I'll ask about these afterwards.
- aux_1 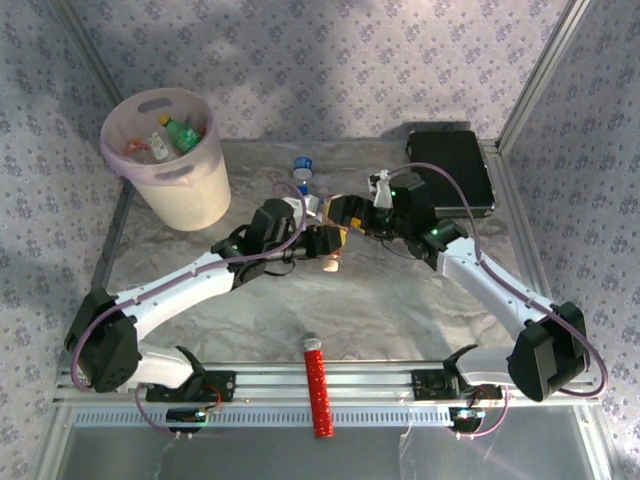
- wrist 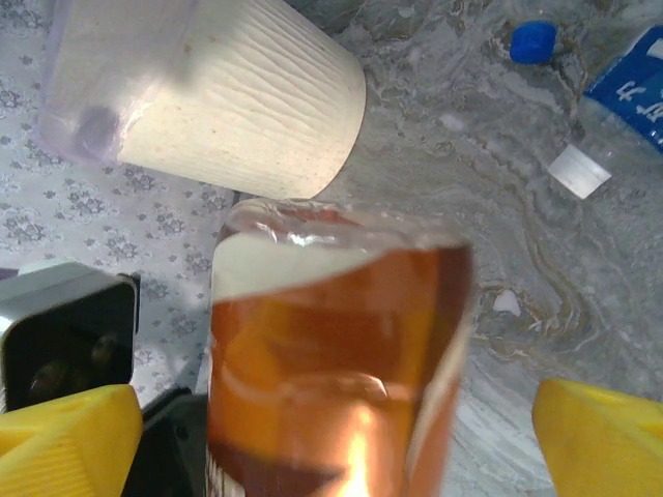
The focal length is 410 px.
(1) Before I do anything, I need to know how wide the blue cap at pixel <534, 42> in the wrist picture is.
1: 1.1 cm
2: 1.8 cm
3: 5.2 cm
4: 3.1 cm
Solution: 4
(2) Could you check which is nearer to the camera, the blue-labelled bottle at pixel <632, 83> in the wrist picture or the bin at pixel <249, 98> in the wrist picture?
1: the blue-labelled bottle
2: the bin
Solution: 1
